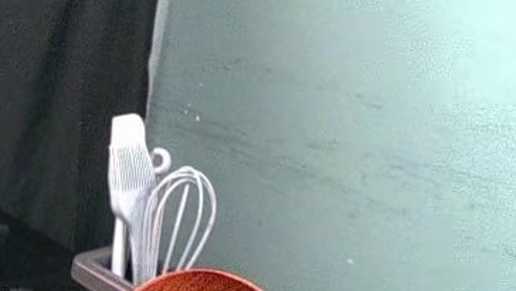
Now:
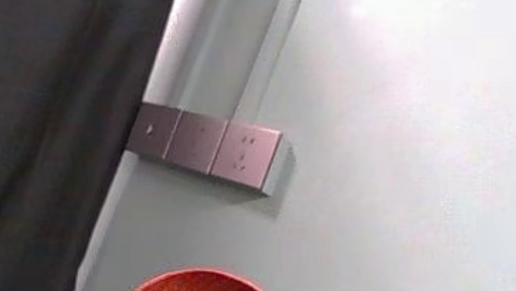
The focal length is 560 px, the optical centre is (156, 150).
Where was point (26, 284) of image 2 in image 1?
[106, 82]
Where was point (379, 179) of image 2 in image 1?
out of view
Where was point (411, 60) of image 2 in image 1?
out of view
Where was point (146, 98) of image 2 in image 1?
out of view
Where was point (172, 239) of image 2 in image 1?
[229, 15]
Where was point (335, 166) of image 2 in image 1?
out of view
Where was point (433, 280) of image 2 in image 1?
out of view
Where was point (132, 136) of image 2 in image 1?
out of view
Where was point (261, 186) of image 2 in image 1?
out of view
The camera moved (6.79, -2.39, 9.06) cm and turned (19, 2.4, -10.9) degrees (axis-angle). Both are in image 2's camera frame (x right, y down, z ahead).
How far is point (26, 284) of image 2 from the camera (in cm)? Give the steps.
In image 1: (106, 82)
Lens distortion: small
With the camera's turn undone = (106, 82) rotated by (-19, -2.4, 10.9) degrees = (77, 258)
Parallax in x = 77 - 26 = 51 px
Pixels from centre = 77 - 156 = -79 px
Depth = (focal length * move right - pixels from centre * move ahead) / parallax = (560 * 6.79 - (-79) * 9.06) / 51 = (3802.4 - (-715.74)) / 51 = 4518.14 / 51 = 88.6 cm
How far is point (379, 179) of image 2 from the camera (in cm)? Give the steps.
In image 1: out of view, so can't triangulate
Depth by eye ≈ 71.1 cm
